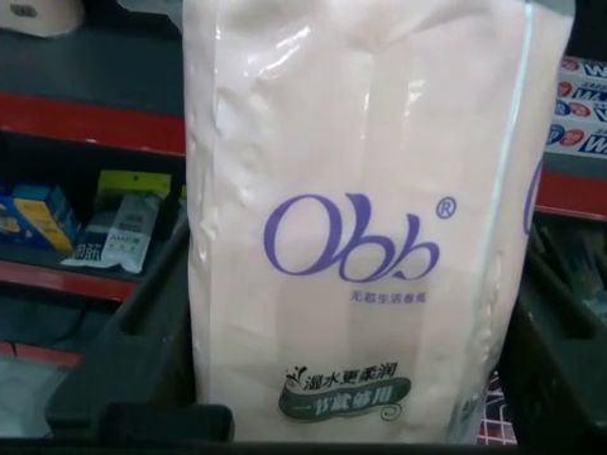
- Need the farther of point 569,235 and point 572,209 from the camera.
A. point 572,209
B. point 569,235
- B
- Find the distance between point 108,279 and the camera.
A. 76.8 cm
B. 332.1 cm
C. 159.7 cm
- A
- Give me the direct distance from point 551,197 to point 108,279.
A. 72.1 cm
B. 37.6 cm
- A
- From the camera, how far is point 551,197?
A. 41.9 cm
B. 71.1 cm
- A
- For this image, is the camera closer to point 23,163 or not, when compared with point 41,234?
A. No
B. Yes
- A
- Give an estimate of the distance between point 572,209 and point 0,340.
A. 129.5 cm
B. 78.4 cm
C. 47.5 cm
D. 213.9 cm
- A
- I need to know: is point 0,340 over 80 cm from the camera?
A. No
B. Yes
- B
